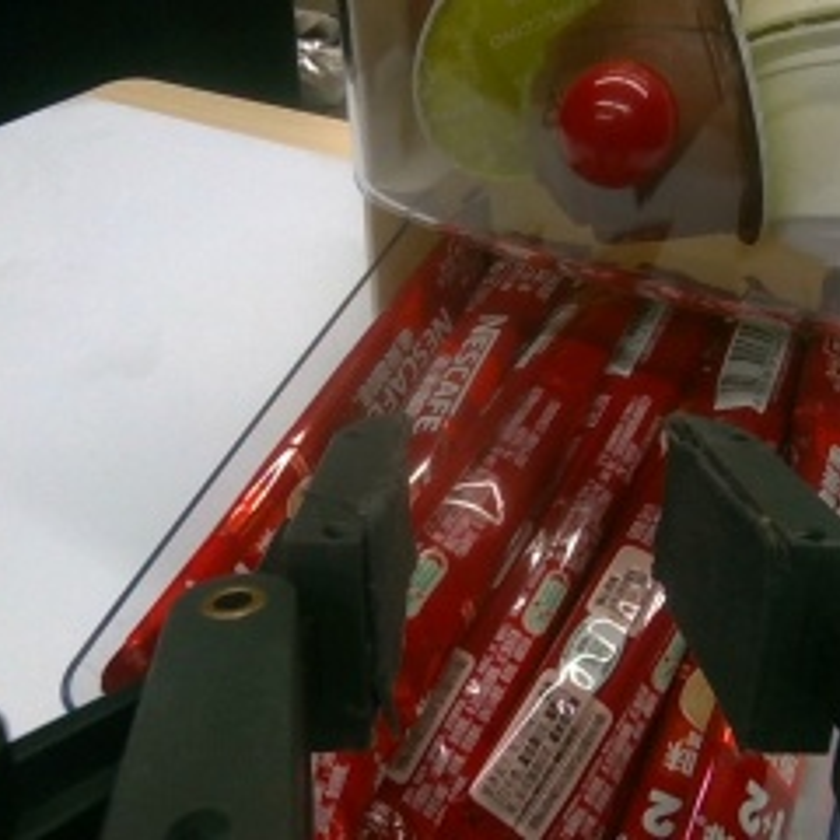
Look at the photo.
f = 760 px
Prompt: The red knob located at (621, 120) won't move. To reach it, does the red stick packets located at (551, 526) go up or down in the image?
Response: Up

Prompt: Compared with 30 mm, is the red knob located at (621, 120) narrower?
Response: Yes

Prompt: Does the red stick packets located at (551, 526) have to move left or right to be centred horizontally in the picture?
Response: Left

